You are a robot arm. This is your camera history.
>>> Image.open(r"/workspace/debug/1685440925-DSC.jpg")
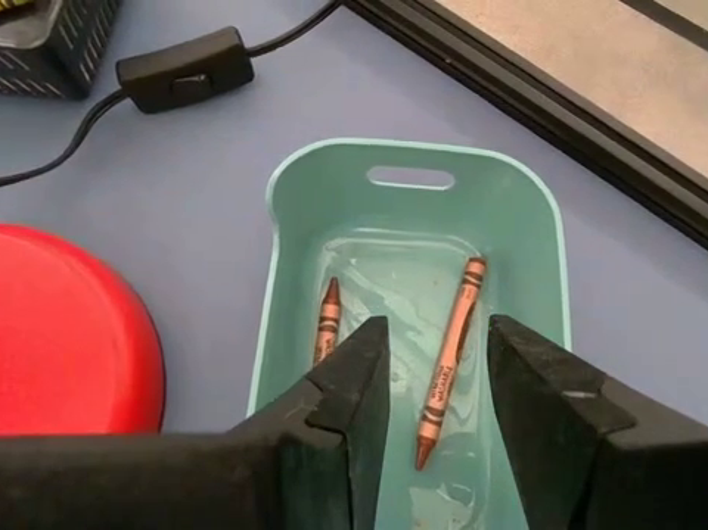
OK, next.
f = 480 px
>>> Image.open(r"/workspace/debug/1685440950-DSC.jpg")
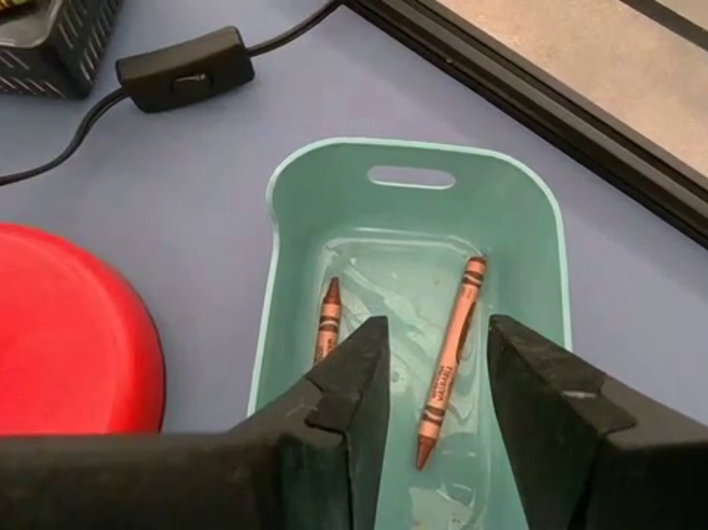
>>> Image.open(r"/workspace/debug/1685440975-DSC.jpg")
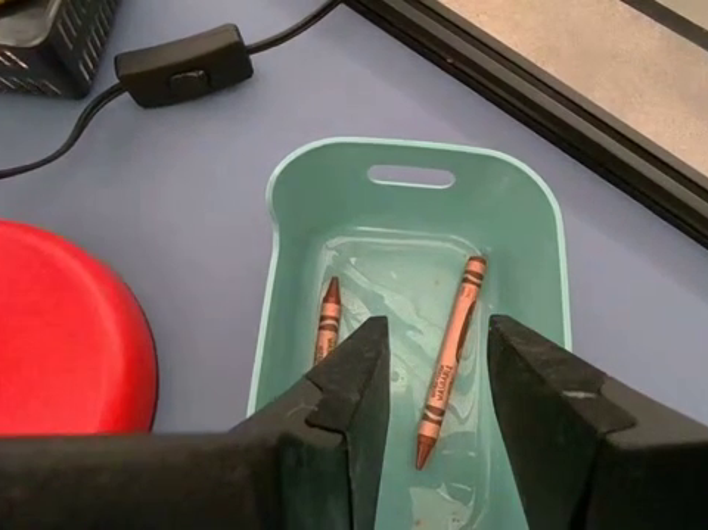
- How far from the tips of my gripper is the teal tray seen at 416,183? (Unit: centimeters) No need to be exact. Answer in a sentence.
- The teal tray seen at 416,183 is located 11 cm from the end effector's fingertips.
